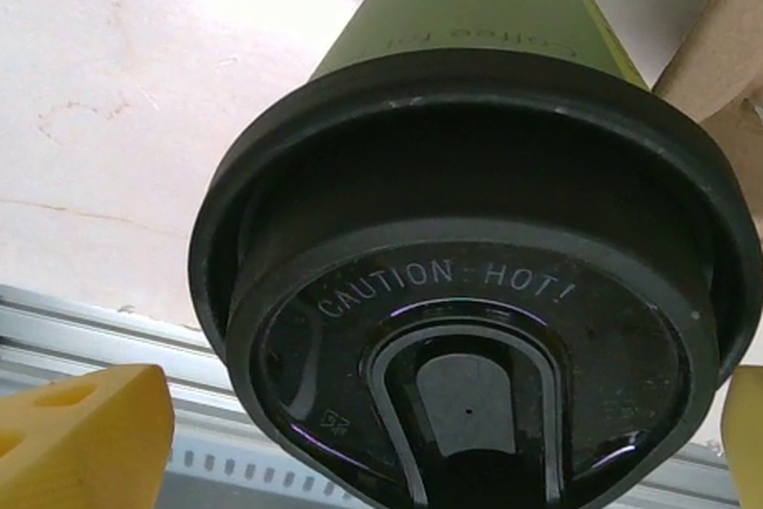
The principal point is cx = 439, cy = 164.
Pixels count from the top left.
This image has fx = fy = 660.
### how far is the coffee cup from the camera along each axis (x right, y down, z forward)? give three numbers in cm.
(0.4, 1.7, 8.2)

